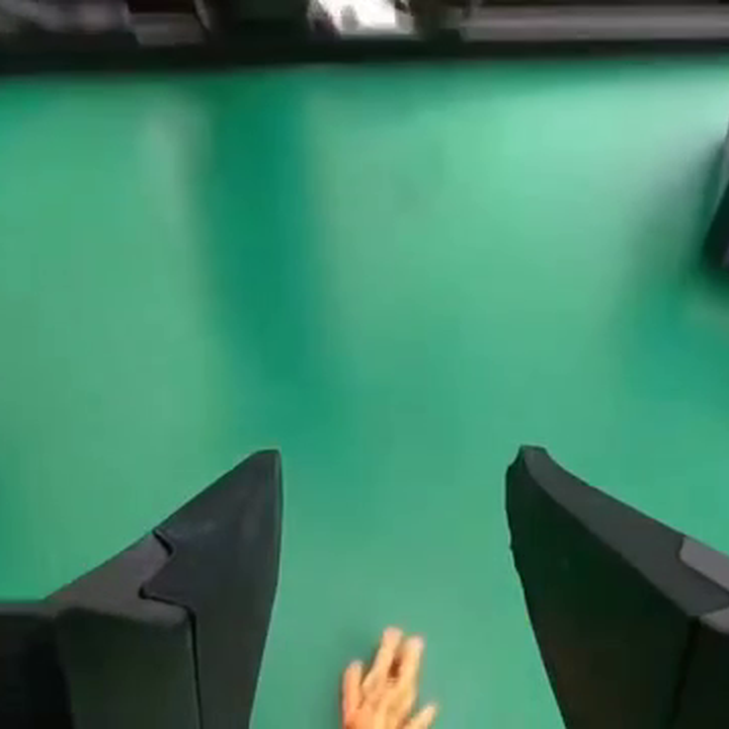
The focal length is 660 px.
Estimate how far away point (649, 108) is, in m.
0.35
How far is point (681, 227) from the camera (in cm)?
28.5
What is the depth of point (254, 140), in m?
0.29
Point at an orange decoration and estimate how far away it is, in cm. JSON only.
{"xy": [385, 687], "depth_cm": 15.2}
